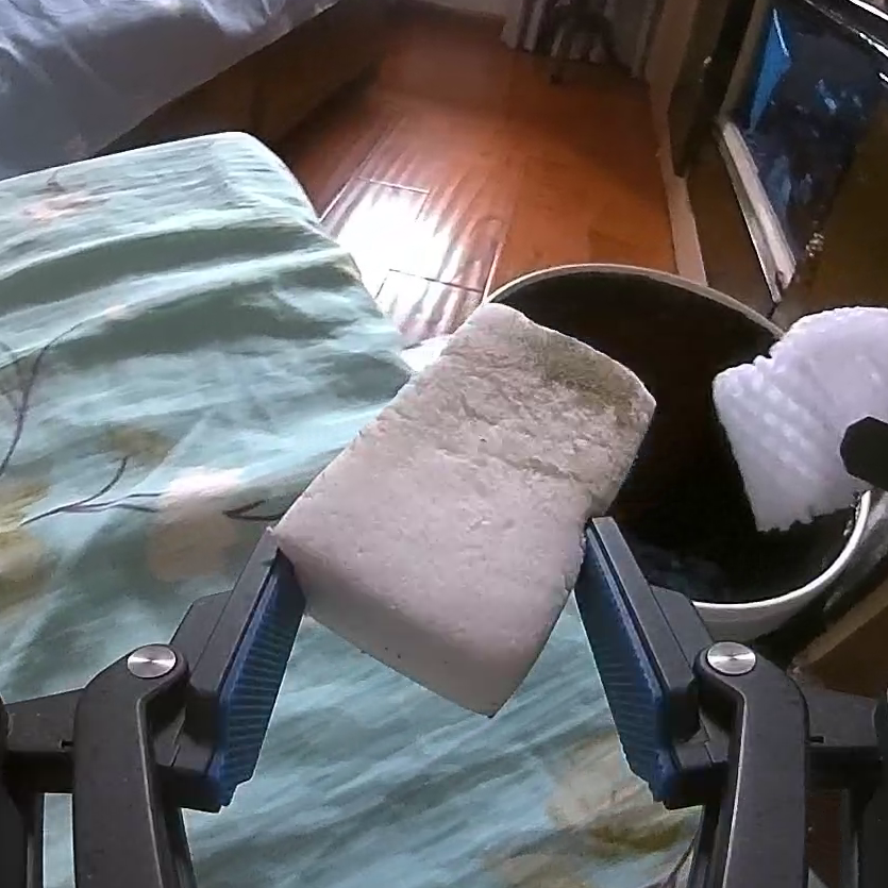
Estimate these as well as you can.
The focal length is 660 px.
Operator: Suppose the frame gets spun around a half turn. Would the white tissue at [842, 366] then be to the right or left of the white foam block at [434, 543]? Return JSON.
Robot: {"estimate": "left"}
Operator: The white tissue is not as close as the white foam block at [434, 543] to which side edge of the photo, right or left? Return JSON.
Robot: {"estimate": "left"}
